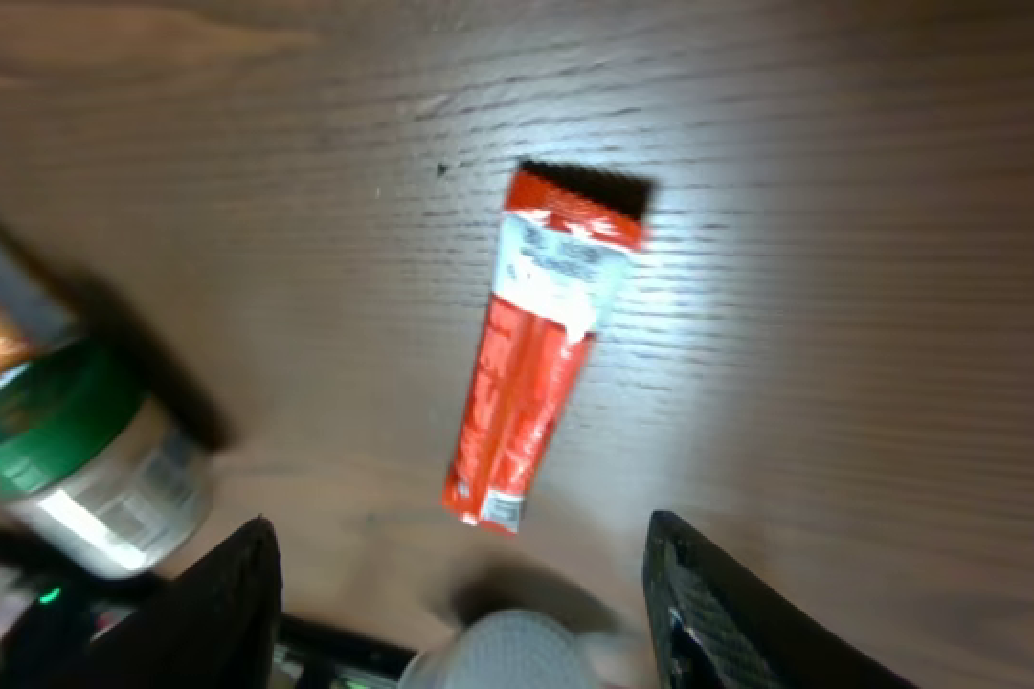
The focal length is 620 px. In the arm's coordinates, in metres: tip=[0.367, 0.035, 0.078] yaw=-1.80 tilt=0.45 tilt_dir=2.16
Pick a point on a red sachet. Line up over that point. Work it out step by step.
Red sachet: pixel (542, 345)
Where the gripper would land: (559, 267)
Error right in the image ≈ 0.000 m
Error up in the image ≈ -0.025 m
Image right, in the arm's axes = (cos(yaw), sin(yaw)) = (cos(-1.80), sin(-1.80)) = (-0.227, -0.974)
Image up, in the arm's axes = (-sin(yaw), cos(yaw)) = (0.974, -0.227)
Move = error right * image right + error up * image up = 0.000 * (-0.227, -0.974) + (-0.025) * (0.974, -0.227) = (-0.024, 0.006) m
Target = tip + move = (0.367, 0.035) + (-0.024, 0.006) = (0.343, 0.041) m
Length of the move = sqrt((-0.024)^2 + 0.006^2) = 0.025 m
Lined up to begin with (within 0.02 m)? 0.025 >= 0.02, so no
